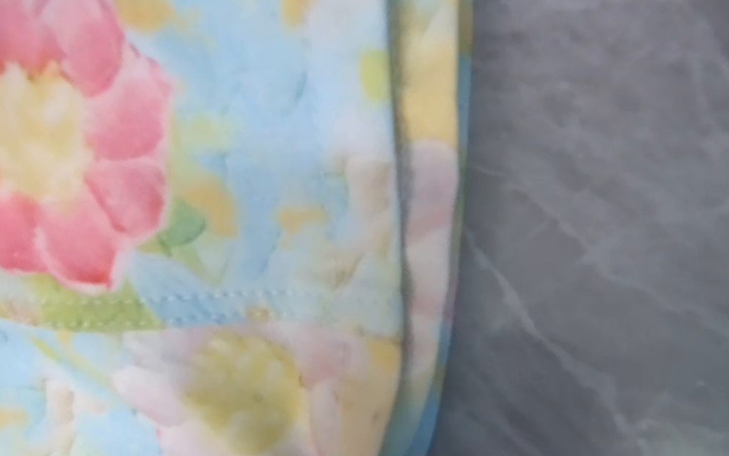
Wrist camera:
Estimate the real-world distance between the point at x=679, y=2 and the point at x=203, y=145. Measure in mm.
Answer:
~86 millimeters
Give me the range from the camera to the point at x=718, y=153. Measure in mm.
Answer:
~84 millimeters
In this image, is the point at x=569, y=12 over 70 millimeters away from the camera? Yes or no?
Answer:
yes
